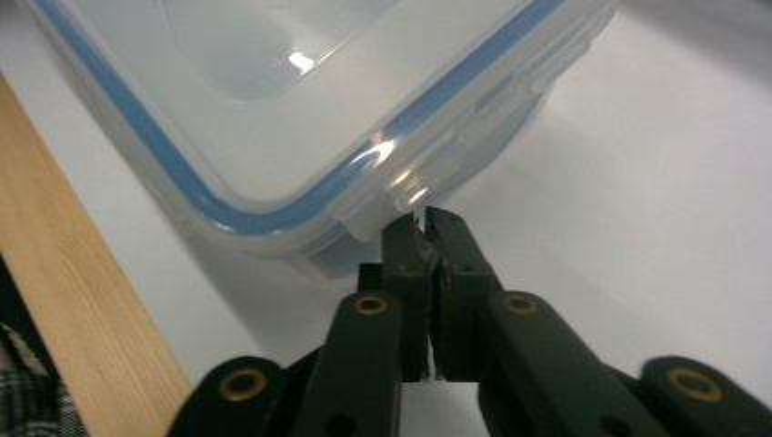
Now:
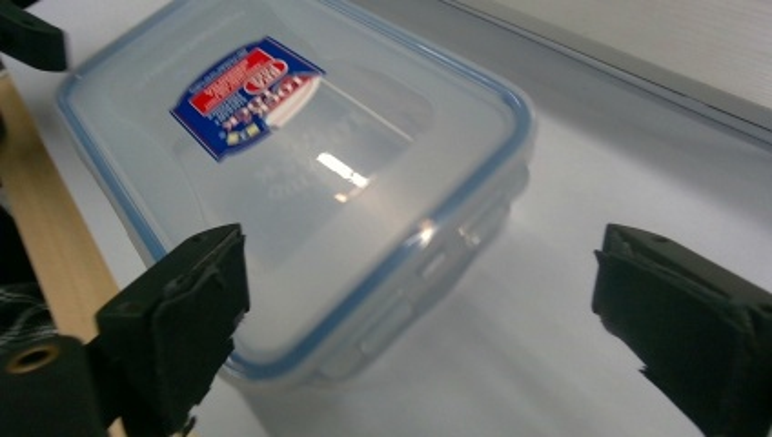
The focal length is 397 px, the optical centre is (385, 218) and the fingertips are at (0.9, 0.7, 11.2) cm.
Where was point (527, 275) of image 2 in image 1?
[563, 167]
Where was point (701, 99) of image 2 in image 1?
out of view
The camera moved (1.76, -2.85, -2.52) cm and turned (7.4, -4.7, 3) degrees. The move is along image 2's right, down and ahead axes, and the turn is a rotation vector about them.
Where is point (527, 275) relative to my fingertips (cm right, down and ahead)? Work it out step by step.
Same point in image 1: (563, 167)
Lens distortion: small
Without the rotation = (563, 167) rotated by (-7.4, 4.7, -3) degrees = (600, 207)
Disparity in x = 600 − 527 = 73 px
Pixels from centre = 600 − 385 = 215 px
Depth = (focal length × move right − pixels from centre × move ahead) ÷ disparity = (397 × 1.76 − 215 × (-2.52)) ÷ 73 = (698.72 − (-541.8)) ÷ 73 = 1240.52 ÷ 73 = 17.0 cm
Right of the camera = (x − centre x) × depth ÷ focal length = (527 − 385) × 17.0 ÷ 397 = 6.1 cm
Down from the camera = (y − centre y) × depth ÷ focal length = (275 − 218) × 17.0 ÷ 397 = 2.4 cm
Offset = (right, down, depth) − fingertips = (6.1, 2.4, 17.0) − (0.9, 0.7, 11.2) = (5.2, 1.7, 5.8) cm
Would closing now pinch that exact spot? no
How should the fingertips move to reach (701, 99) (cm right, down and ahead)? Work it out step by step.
Same point in image 1: out of view, so can't triangulate
Depth ≈ 18.0 cm
Right of the camera ≈ 14.5 cm
Down from the camera ≈ -5.5 cm
Offset = (right, down, depth) − fingertips = (14.5, -5.5, 18.0) − (0.9, 0.7, 11.2) = (13.6, -6.2, 6.8) cm
Would closing now pinch that exact spot? no
